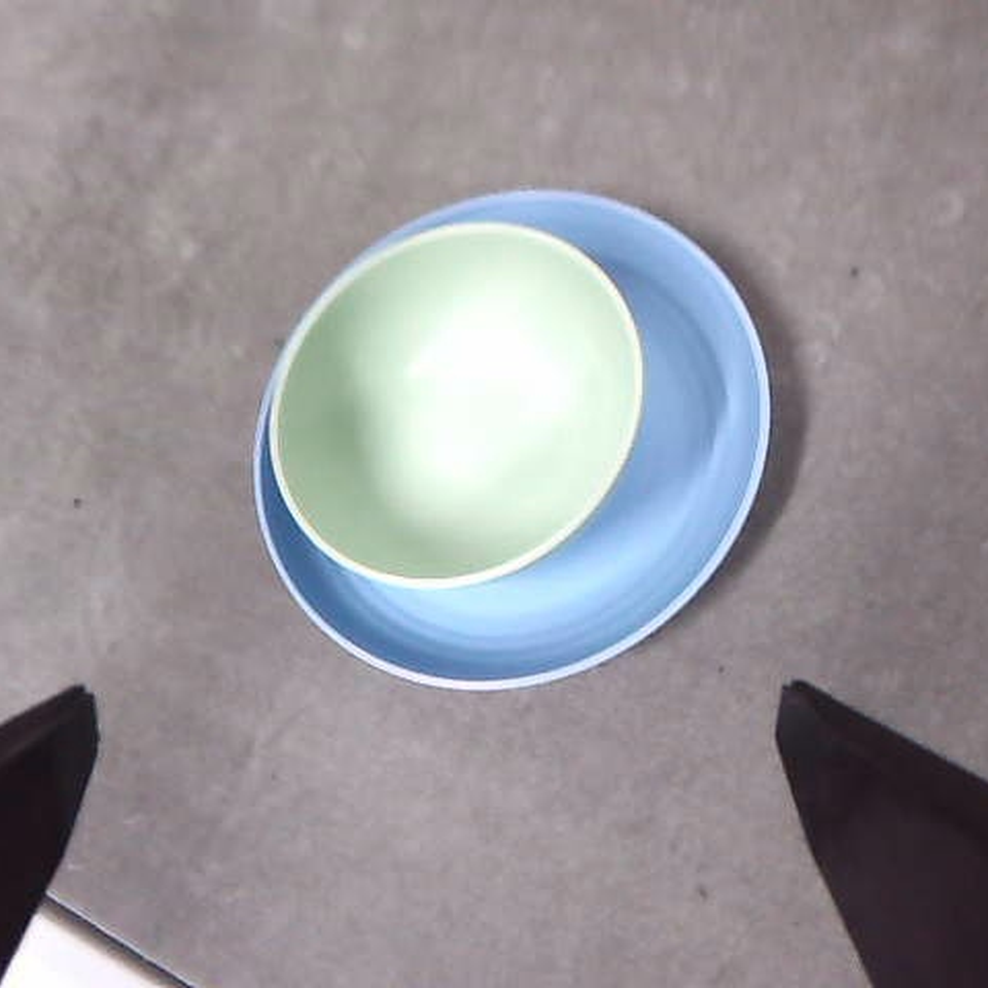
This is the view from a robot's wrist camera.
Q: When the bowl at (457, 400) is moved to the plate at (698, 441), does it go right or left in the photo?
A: right
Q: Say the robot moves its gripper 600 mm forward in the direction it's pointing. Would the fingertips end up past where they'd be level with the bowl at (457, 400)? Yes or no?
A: yes
